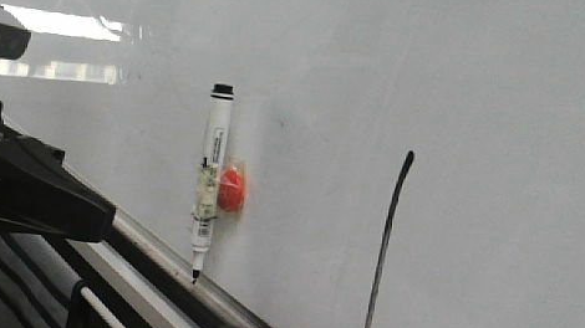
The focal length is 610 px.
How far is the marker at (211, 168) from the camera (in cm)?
42.9
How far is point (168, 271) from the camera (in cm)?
48.7
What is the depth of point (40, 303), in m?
0.70
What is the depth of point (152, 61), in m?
0.50
